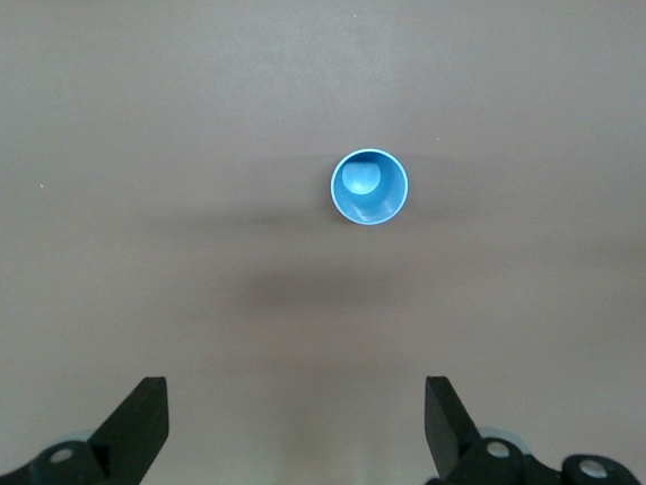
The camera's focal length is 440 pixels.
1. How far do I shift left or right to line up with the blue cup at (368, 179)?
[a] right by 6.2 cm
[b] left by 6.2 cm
[a] right by 6.2 cm
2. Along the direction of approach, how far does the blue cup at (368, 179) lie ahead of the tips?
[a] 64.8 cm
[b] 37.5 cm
[b] 37.5 cm
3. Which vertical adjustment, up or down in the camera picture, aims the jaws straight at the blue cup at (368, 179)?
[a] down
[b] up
[b] up
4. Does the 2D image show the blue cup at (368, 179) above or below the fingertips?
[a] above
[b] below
[a] above
